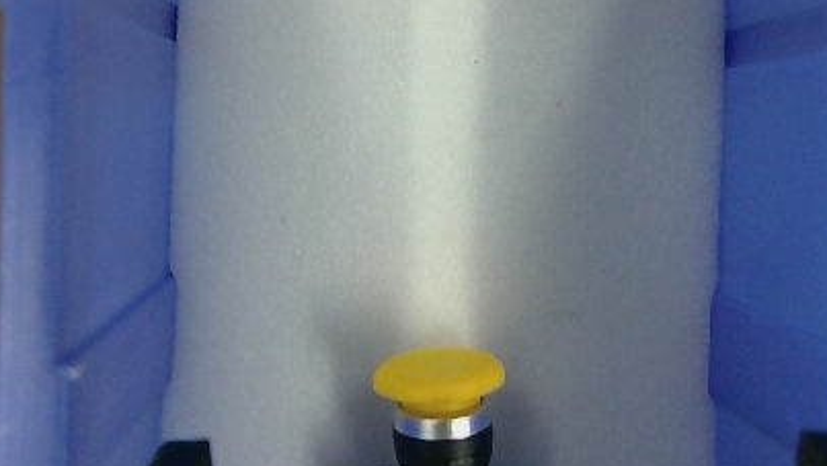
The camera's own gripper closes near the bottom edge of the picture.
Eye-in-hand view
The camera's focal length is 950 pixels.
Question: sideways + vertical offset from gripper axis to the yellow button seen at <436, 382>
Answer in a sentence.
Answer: Move 1.0 centimetres left and 3.2 centimetres down.

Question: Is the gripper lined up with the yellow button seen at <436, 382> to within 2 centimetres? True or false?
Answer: False.

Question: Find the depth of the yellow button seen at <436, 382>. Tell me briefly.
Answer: Approximately 27.4 centimetres.

